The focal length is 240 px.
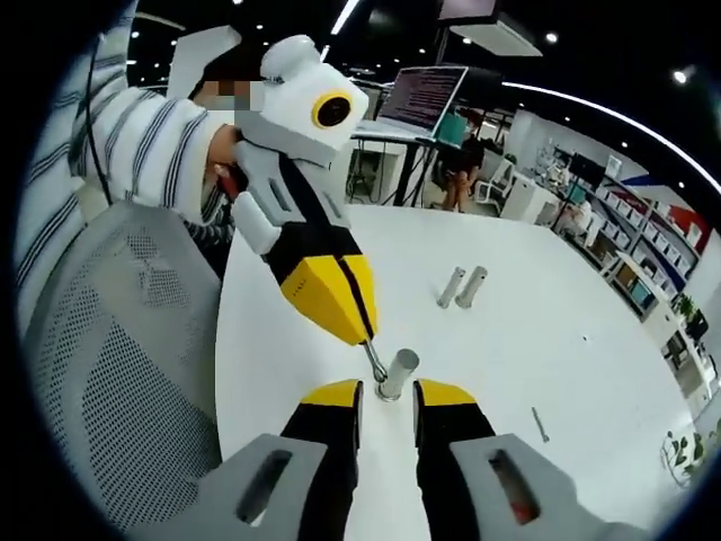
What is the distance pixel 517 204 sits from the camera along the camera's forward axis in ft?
9.419

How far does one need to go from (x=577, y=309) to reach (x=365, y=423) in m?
0.540

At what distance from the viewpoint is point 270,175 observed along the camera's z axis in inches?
4.54

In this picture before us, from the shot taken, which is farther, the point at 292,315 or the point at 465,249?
the point at 465,249

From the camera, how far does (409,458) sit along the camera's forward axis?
163mm

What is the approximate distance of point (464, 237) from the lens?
531mm

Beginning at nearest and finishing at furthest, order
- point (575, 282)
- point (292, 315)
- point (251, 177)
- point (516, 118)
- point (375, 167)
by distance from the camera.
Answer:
point (251, 177) < point (292, 315) < point (575, 282) < point (375, 167) < point (516, 118)

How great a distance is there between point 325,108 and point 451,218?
54.9 cm

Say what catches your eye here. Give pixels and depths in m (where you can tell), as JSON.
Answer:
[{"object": "mesh chair", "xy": [125, 328]}, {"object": "short upright metal pin", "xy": [397, 373], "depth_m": 0.176}]

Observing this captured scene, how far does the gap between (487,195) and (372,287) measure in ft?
8.553

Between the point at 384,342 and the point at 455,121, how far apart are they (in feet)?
6.002

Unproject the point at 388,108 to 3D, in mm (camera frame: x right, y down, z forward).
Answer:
(44, -584, 690)

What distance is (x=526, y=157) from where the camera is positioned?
14.407ft

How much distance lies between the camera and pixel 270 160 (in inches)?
4.73

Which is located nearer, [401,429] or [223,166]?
[223,166]

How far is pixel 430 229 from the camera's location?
0.519m

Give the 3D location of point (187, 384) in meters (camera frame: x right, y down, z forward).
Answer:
(-0.186, 0.109, 0.162)

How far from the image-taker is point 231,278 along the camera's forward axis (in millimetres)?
282
